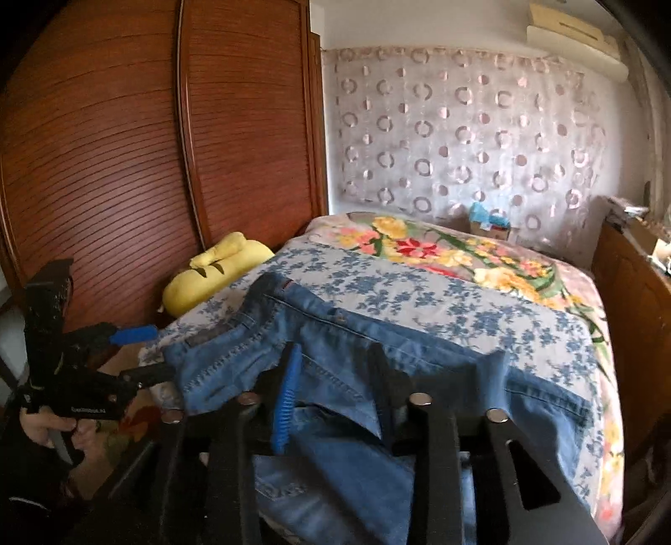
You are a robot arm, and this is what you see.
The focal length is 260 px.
**Measure how far the folded jeans at 420,361 and pixel 264,254 are from each other. (Unit: metres) Roughly is fine.**
The folded jeans at 420,361 and pixel 264,254 are 0.6 m apart.

**Measure how far pixel 330,103 and pixel 513,226 are from each other. (Unit: metres) Roughly is fine.**
Pixel 330,103 and pixel 513,226 are 1.8 m apart.

**Measure how far pixel 500,141 and pixel 442,245 are from each other. (Unit: metres) Roughly is fine.**
Pixel 500,141 and pixel 442,245 are 1.1 m apart.

**Measure how far pixel 391,202 and pixel 312,116 are from each other. (Unit: metres) Roughly is fine.**
Pixel 391,202 and pixel 312,116 are 1.1 m apart.

**What's the depth of the folded jeans at 420,361 in this frame? (Unit: metres) Roughly is fine.**
From the look of it, the folded jeans at 420,361 are 0.3 m from the camera.

